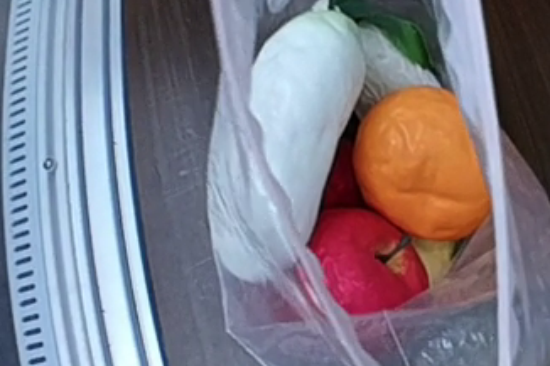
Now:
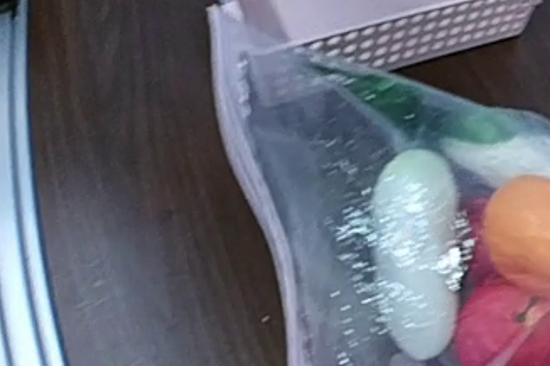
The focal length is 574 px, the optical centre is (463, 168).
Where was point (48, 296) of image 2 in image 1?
[131, 182]
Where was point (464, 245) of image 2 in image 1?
moved
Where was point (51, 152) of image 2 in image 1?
[144, 37]
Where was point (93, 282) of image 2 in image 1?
[178, 170]
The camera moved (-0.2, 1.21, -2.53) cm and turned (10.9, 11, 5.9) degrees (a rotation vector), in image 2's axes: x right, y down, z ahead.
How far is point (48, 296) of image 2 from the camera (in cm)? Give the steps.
In image 1: (131, 182)
Lens distortion: too large to triangulate
Depth by eye ≈ 34.4 cm
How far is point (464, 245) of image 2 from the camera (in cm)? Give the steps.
In image 1: it moved, so can't triangulate
Depth by eye ≈ 33.0 cm
